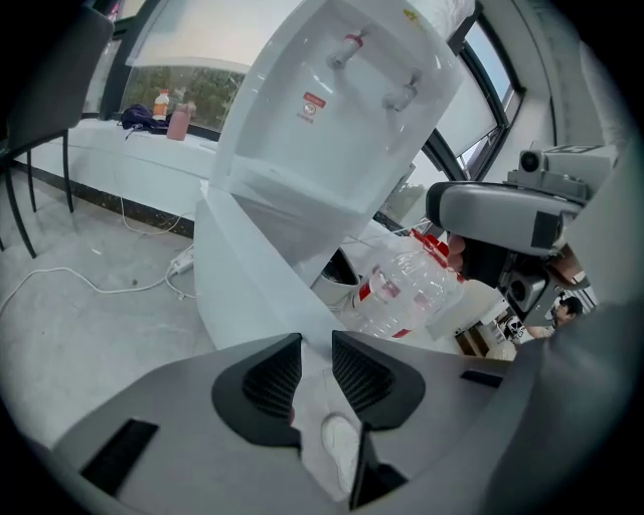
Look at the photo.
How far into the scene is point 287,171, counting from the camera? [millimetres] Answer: 233 millimetres or so.
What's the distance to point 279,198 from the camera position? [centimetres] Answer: Roughly 22.0 centimetres.
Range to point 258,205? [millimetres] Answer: Around 232 millimetres.
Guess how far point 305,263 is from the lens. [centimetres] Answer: Its depth is about 41.7 centimetres.
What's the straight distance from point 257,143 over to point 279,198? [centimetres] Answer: Around 9.6 centimetres.
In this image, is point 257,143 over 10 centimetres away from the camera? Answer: yes
